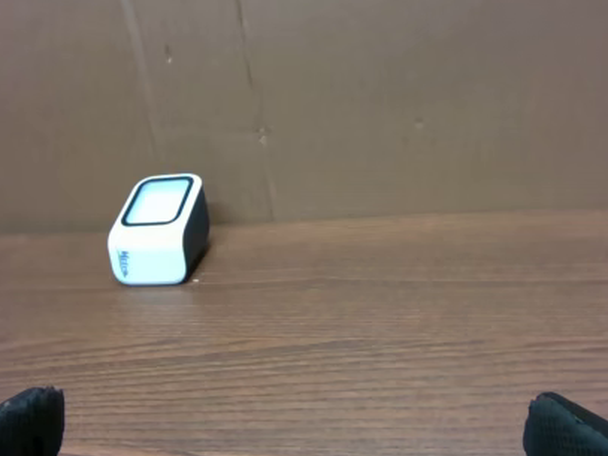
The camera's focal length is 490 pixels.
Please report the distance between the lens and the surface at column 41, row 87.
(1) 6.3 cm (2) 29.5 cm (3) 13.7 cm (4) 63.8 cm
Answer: 4
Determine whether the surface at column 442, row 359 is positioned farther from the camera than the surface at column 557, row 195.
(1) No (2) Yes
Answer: 1
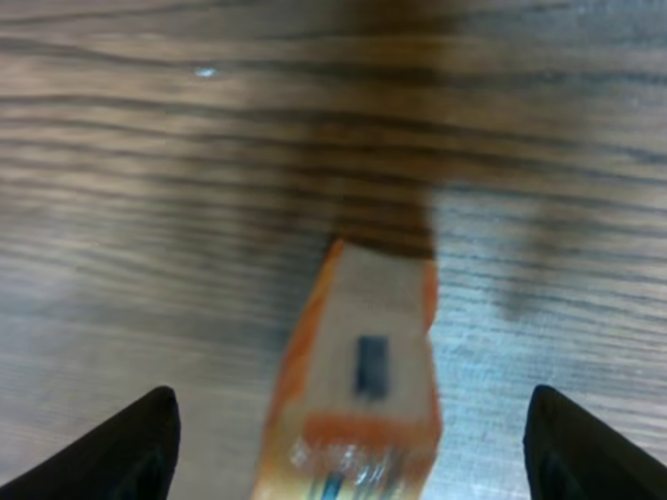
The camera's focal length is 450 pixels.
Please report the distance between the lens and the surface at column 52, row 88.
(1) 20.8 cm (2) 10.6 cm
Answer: 2
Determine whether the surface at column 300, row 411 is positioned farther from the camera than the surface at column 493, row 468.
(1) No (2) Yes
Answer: 1
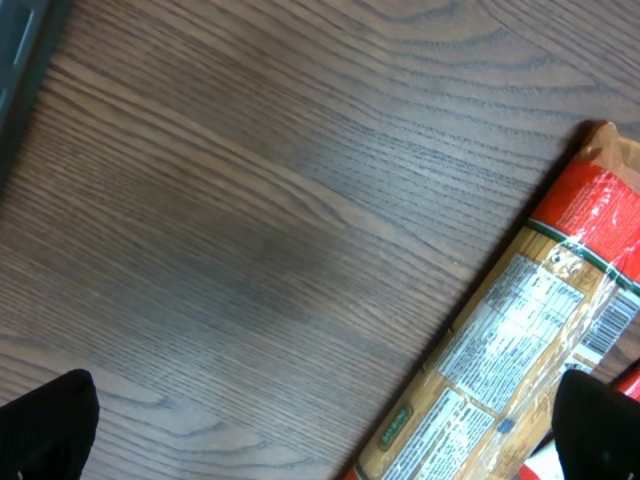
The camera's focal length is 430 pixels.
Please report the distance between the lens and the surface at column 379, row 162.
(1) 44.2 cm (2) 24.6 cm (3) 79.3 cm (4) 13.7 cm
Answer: 2
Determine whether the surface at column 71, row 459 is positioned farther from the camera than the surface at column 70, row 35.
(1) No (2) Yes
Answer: 1
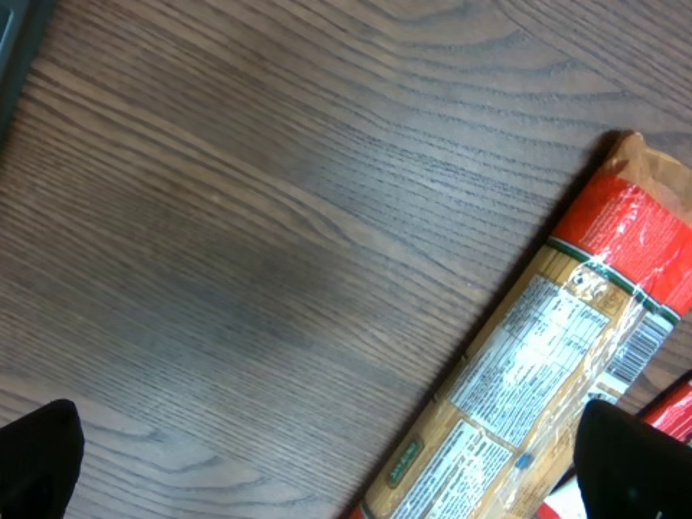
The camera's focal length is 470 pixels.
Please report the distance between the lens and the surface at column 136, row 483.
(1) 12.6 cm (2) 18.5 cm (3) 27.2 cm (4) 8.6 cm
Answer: 3
